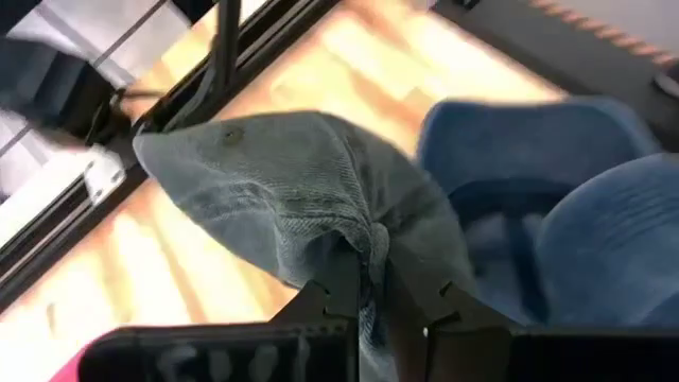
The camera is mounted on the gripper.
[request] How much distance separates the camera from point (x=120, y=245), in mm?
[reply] 417 mm
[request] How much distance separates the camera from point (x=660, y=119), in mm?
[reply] 264 mm
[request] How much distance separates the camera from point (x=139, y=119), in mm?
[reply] 432 mm
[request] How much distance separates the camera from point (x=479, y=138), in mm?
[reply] 289 mm
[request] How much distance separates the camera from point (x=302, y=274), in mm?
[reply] 97 mm
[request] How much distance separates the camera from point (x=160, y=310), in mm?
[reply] 365 mm
